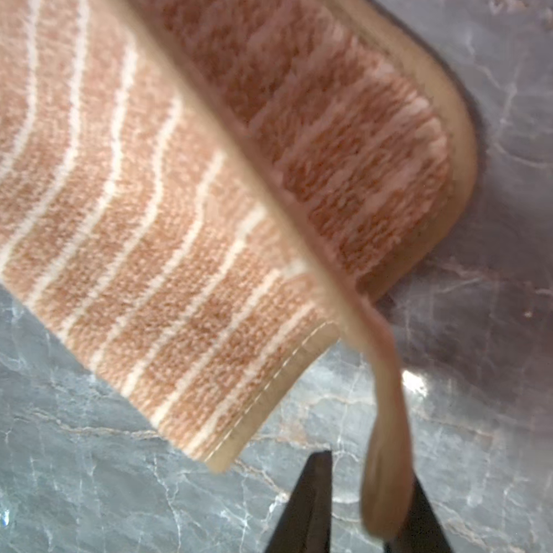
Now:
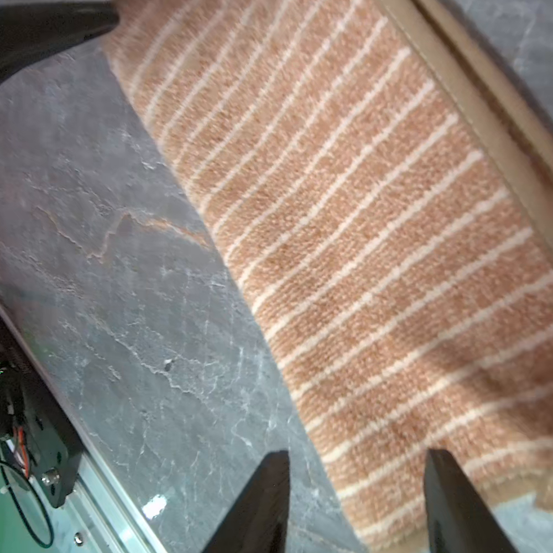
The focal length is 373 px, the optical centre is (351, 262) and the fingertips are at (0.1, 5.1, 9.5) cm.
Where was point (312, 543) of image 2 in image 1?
[100, 440]
